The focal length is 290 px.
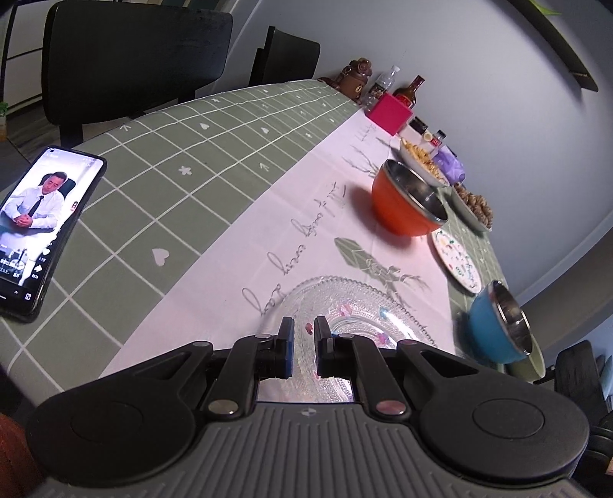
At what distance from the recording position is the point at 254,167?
318 mm

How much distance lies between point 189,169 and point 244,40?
1.153m

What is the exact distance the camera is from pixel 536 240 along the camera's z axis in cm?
115.0

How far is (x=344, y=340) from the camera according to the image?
0.108 metres

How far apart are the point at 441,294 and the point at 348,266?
0.580 ft

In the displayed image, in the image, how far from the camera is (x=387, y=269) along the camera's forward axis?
13.06 inches

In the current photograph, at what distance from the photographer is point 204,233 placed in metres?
0.220

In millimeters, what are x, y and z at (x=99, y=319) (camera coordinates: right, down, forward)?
(-124, 38, 134)

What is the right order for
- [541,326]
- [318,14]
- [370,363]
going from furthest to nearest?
[541,326], [318,14], [370,363]

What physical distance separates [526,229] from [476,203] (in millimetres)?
740

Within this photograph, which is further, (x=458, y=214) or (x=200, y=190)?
(x=458, y=214)

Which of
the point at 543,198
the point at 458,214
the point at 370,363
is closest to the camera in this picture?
the point at 370,363

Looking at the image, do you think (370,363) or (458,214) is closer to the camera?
(370,363)

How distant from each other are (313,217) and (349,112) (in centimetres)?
60.6

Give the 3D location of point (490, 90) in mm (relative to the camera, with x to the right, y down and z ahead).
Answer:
(749, -675, 847)

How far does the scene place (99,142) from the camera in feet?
0.683

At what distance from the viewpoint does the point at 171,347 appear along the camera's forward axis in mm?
151

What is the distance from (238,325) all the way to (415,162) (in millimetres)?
638

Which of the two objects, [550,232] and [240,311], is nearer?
[240,311]

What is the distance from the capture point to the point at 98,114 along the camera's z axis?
0.961 ft

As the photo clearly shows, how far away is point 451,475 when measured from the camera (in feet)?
0.118

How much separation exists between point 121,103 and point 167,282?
13.64 inches

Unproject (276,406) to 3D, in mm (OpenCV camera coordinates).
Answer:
(-7, 35, 60)
